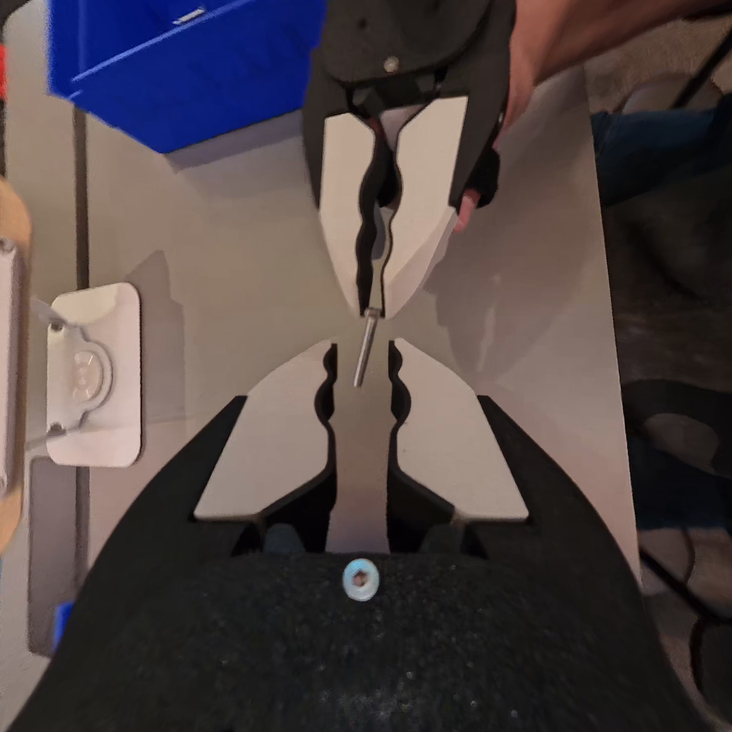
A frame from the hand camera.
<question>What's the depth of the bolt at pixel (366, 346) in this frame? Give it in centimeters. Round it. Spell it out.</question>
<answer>sixteen centimetres</answer>
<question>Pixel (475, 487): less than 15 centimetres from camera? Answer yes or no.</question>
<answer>yes</answer>
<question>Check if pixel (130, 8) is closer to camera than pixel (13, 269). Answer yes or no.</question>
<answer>no</answer>
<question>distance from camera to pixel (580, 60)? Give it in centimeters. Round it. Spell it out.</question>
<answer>nineteen centimetres</answer>
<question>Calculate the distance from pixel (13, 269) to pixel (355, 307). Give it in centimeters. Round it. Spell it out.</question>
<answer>thirty centimetres</answer>
